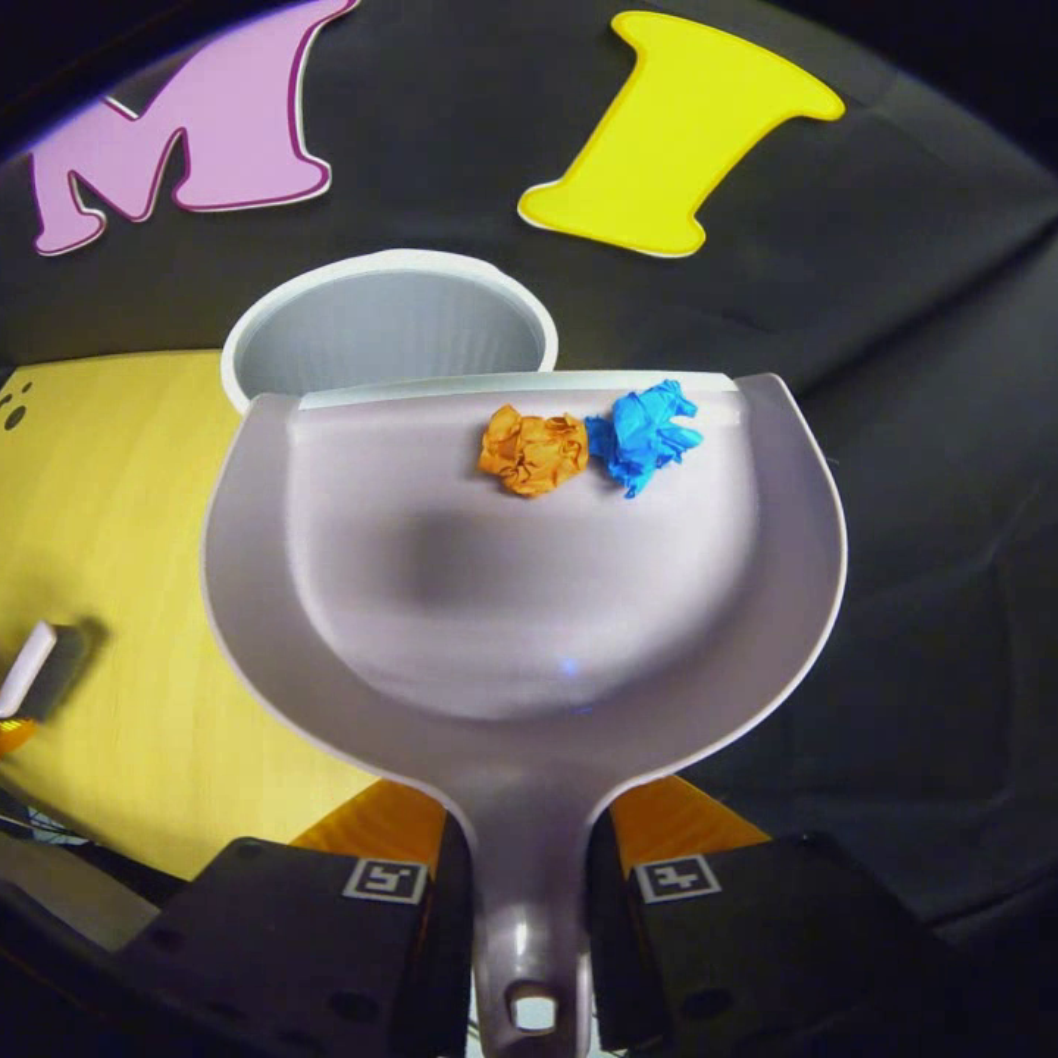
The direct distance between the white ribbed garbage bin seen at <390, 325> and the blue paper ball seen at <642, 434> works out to twelve inches.
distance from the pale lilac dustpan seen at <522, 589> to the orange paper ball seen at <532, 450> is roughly two inches
